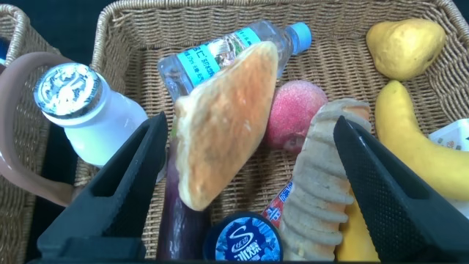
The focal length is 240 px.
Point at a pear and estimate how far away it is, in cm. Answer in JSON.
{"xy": [403, 44], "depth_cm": 25.8}
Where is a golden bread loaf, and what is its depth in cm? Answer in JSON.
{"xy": [219, 125], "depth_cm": 18.7}
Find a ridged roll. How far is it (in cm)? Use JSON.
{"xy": [322, 176], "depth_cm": 17.1}
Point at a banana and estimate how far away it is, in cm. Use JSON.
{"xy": [410, 147], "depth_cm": 19.9}
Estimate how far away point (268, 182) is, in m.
0.252
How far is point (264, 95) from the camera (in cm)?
21.0
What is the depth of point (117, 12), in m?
0.256
